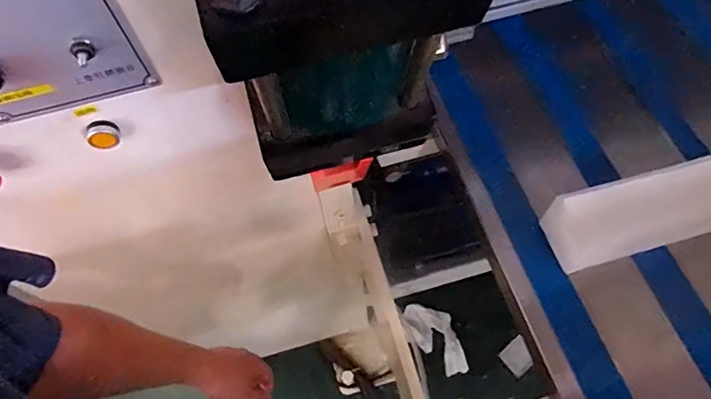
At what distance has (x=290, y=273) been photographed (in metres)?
0.893

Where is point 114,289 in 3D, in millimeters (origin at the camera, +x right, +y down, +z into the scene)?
(-386, 144, 770)

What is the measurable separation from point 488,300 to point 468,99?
74.9 cm

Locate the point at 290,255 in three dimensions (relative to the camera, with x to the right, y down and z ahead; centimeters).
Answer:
(-11.1, 9.5, 82.3)

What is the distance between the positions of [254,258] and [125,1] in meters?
0.508

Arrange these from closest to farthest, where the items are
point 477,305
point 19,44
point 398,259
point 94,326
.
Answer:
point 19,44, point 94,326, point 398,259, point 477,305

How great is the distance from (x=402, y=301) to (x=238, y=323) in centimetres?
55.0

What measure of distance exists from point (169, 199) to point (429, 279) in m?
0.874

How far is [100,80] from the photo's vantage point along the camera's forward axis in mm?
416

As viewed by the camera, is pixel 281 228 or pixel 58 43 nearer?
pixel 58 43

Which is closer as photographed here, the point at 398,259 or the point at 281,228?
the point at 281,228

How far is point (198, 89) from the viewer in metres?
0.456

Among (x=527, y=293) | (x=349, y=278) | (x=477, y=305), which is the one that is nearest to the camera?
(x=527, y=293)

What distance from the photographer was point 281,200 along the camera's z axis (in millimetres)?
661

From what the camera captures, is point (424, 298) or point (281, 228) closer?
point (281, 228)

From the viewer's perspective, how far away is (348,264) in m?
0.912

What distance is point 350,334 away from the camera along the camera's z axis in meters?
1.396

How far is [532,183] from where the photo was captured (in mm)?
1036

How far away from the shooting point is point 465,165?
2.399 feet

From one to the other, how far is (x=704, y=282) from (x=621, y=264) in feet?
0.497

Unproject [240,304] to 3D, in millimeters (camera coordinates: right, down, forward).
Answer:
(-231, 211, 967)

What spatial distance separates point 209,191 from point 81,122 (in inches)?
7.14

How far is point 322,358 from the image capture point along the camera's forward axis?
134.5 centimetres
